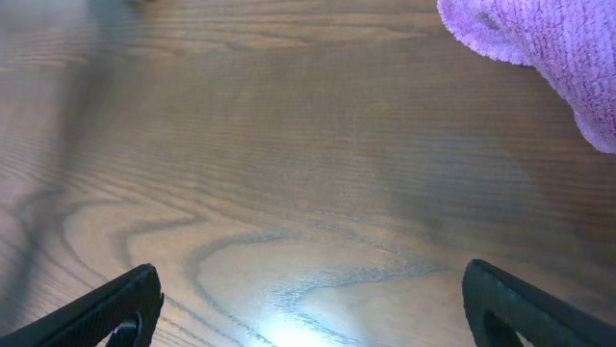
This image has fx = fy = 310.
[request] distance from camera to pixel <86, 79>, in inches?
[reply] 16.7 inches
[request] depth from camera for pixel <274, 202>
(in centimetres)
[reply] 25.5 centimetres
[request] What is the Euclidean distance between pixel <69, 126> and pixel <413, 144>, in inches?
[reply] 16.8 inches
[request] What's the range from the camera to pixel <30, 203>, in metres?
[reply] 0.383 metres
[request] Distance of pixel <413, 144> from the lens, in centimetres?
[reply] 22.7 centimetres
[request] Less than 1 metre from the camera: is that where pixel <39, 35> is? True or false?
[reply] true
